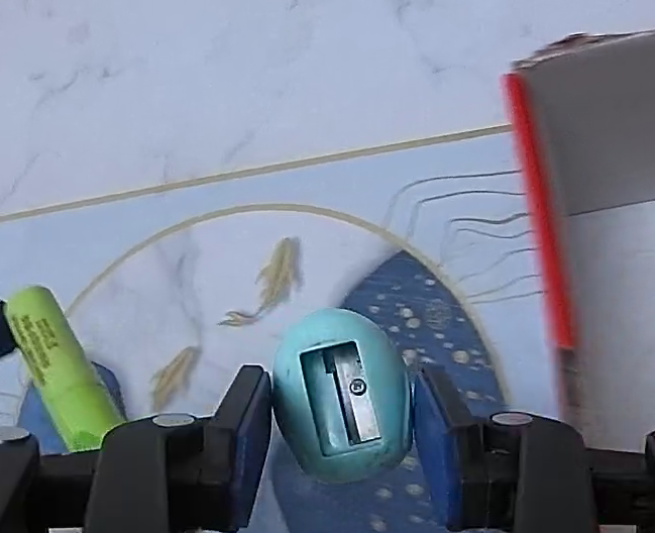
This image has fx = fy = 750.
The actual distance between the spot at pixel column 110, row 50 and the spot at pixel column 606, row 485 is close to 432mm.
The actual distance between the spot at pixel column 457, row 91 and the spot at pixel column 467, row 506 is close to 291mm.
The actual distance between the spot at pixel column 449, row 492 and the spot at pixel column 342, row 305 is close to 238mm.
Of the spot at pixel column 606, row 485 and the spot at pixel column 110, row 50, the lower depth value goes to the spot at pixel column 606, row 485.
